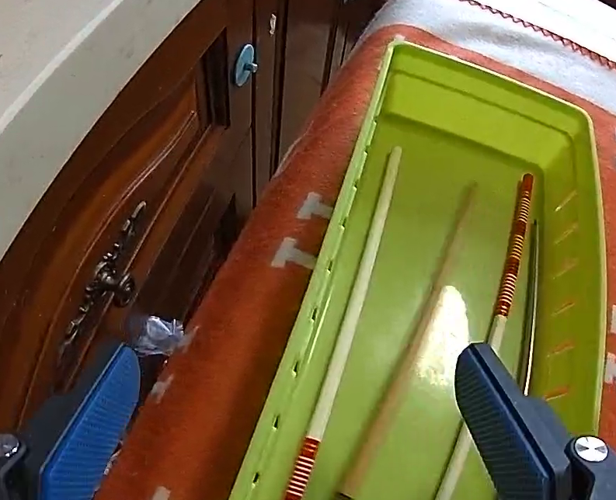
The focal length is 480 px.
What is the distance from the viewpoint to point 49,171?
14.7 centimetres

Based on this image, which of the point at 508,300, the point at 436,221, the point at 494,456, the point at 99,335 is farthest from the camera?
the point at 99,335

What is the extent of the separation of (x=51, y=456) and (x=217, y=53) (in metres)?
0.307

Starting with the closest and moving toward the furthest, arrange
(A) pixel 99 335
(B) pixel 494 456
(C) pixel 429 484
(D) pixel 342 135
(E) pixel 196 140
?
(B) pixel 494 456 → (C) pixel 429 484 → (D) pixel 342 135 → (A) pixel 99 335 → (E) pixel 196 140

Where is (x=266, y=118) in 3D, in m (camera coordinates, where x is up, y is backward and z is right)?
(0.143, -0.504, -0.044)

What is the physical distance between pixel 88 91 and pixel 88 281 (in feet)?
0.425

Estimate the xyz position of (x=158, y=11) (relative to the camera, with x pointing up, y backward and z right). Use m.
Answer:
(0.101, -0.177, -0.063)

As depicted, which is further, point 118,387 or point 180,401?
point 180,401

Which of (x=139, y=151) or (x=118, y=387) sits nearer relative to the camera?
(x=118, y=387)

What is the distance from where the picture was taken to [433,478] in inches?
6.72

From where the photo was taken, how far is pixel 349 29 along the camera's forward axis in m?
0.787

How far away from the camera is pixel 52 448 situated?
71mm

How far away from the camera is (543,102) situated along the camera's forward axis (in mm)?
224

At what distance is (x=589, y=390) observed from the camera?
15.0cm

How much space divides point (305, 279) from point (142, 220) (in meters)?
0.143

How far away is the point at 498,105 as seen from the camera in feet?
0.768

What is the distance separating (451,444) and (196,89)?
0.275 meters

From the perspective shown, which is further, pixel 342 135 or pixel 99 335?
pixel 99 335

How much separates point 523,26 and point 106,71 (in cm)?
32.8

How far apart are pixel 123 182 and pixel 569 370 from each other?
25.0 cm

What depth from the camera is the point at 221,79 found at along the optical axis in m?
0.345

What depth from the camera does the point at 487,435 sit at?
94 mm

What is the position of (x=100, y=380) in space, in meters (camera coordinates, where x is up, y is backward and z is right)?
(-0.029, -0.094, -0.045)
